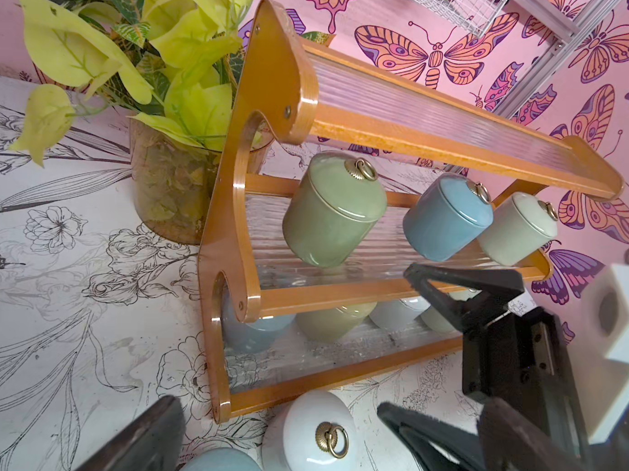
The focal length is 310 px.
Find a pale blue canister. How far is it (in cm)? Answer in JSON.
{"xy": [452, 211], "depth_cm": 32.2}
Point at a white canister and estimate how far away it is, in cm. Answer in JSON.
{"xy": [312, 446], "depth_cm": 26.4}
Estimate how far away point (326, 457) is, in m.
0.26
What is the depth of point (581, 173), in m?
0.40
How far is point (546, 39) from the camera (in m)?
0.71
